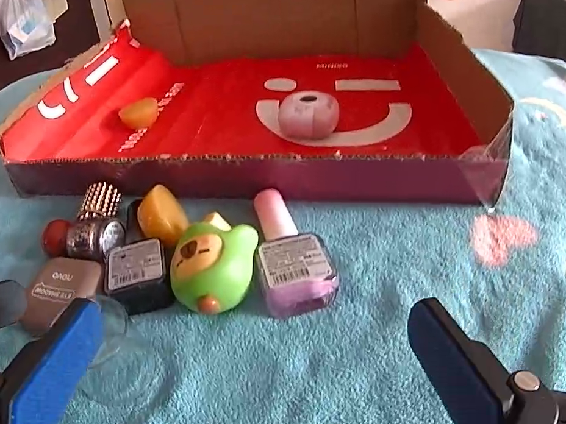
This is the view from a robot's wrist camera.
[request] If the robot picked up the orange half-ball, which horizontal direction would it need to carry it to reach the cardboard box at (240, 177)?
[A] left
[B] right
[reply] [B] right
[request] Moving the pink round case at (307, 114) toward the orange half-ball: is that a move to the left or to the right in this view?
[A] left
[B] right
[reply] [A] left
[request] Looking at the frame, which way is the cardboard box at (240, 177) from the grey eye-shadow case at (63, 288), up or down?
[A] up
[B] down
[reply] [A] up
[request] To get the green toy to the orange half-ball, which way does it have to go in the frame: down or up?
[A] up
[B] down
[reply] [A] up
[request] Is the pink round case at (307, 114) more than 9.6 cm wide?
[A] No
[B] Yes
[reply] [A] No
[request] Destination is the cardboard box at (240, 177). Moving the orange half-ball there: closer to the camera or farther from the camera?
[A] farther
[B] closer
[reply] [B] closer
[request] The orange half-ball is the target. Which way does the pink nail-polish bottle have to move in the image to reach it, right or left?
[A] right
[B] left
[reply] [B] left
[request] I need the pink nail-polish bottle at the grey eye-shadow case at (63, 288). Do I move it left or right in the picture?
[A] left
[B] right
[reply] [A] left
